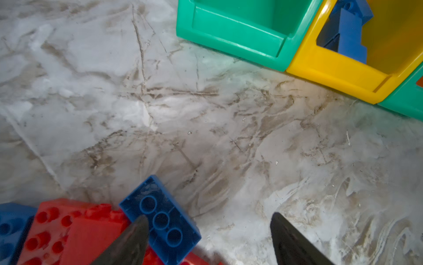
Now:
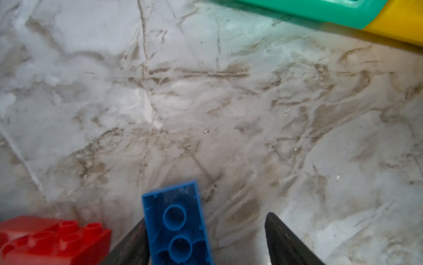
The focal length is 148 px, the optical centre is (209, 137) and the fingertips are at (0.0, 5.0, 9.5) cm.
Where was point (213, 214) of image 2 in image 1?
[195, 191]
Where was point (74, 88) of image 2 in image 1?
[85, 99]
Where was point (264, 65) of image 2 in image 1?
[228, 88]
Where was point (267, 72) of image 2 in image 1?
[231, 93]
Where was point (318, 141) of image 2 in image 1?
[264, 139]
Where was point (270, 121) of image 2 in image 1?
[233, 126]
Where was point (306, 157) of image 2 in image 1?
[256, 150]
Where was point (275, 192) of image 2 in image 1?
[237, 173]
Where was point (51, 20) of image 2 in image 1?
[65, 46]
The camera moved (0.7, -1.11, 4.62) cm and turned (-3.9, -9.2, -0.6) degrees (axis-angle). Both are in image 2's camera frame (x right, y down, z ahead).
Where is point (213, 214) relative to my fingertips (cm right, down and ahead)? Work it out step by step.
In image 1: (195, 191)
Lens distortion: small
With the camera's turn undone = (195, 191) rotated by (3.9, 9.2, 0.6) degrees = (218, 180)
Parallax in y = 180 - 214 = -34 px
Pixels from centre = 180 - 137 = 43 px
Depth = (focal length * move down - pixels from centre * move ahead) / parallax = (148 * (-1.11) - 43 * 4.62) / (-34) = (-164.28 - 198.66) / (-34) = -362.94 / (-34) = 10.7 cm
Right of the camera: about 0.3 cm
Down from the camera: about 5.2 cm
Offset = (right, down, depth) - fingertips = (0.3, 5.2, 10.7) - (0.0, 5.0, 9.5) = (0.3, 0.2, 1.2) cm
Is that point where the fingertips would close? maybe
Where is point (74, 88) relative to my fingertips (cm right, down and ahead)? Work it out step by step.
In image 1: (85, 99)
Lens distortion: small
With the camera's turn undone = (85, 99) rotated by (3.9, 9.2, 0.6) degrees = (120, 92)
Parallax in x = 120 - 74 = 46 px
Pixels from centre = 120 - 209 = -89 px
Depth = (focal length * move right - pixels from centre * move ahead) / parallax = (148 * 0.7 - (-89) * 4.62) / 46 = (103.6 - (-411.18)) / 46 = 514.78 / 46 = 11.2 cm
Right of the camera: about -10.2 cm
Down from the camera: about -3.5 cm
Offset = (right, down, depth) - fingertips = (-10.2, -3.5, 11.2) - (0.0, 5.0, 9.5) = (-10.2, -8.5, 1.7) cm
Is that point where the fingertips would close? no
